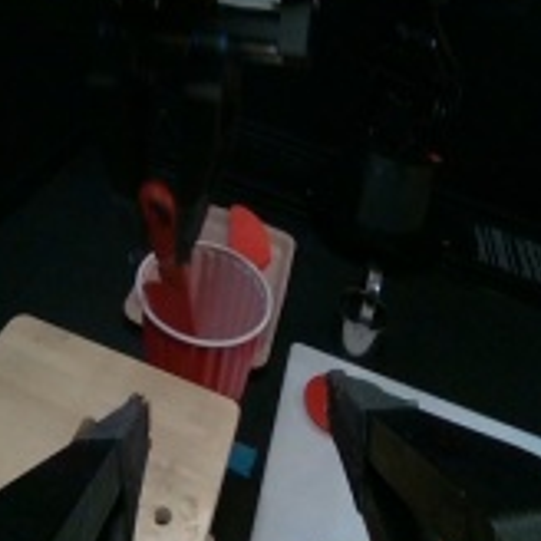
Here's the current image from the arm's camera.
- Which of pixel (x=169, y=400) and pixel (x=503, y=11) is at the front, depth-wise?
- Closer: pixel (x=169, y=400)
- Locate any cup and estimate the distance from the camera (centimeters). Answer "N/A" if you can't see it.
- (x=209, y=321), 43.8cm
